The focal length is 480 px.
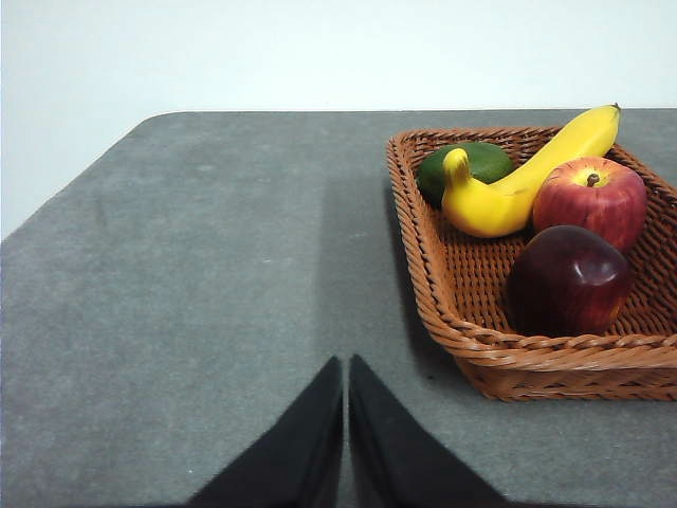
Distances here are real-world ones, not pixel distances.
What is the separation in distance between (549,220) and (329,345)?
0.563 feet

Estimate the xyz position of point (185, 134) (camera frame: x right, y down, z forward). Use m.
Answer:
(-0.209, -0.156, 0.628)

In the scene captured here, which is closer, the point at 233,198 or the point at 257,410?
the point at 257,410

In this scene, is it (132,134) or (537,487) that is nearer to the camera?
(537,487)

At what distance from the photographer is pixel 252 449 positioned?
0.08m

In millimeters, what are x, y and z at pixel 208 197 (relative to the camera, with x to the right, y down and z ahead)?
(-134, -56, 468)

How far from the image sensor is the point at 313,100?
2.263ft

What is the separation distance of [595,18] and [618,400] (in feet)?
1.89

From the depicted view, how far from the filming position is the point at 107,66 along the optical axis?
659 mm

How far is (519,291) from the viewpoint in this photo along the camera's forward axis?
0.27 m

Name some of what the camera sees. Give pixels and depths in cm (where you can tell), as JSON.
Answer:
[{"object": "banana", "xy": [518, 175], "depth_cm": 37.3}, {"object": "red apple", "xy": [589, 197], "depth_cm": 30.8}, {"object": "dark maroon plum", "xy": [568, 277], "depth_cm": 25.0}, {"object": "green fruit", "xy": [476, 163]}, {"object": "wicker basket", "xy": [444, 291], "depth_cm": 24.8}]

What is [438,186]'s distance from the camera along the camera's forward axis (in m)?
0.40

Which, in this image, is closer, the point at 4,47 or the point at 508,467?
the point at 508,467

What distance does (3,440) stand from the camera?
24.0 centimetres

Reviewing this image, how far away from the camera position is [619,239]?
31.1 centimetres

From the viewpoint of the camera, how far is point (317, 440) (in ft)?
0.27

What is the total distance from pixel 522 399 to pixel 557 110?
0.57 meters

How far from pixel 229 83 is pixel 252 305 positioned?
452 mm
